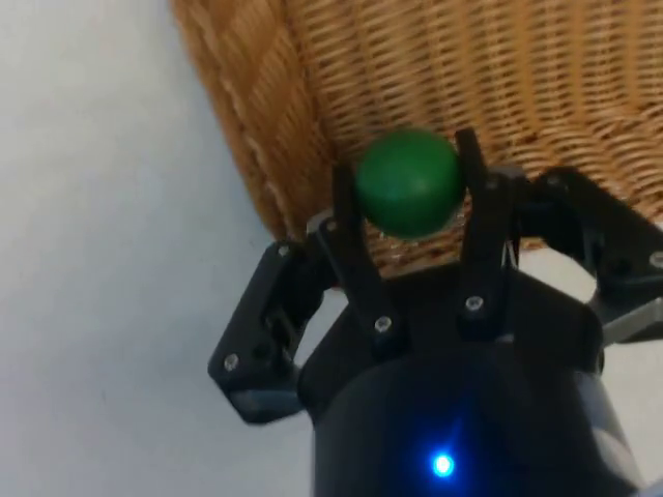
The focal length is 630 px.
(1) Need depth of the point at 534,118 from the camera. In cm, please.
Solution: The point at 534,118 sits about 29.9 cm away.
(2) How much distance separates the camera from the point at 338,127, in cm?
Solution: Depth: 29.3 cm.
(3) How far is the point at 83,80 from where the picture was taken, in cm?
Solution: Around 29.6 cm.
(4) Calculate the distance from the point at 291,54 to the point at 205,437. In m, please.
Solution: The distance is about 0.307 m.
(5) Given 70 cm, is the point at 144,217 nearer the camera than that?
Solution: yes
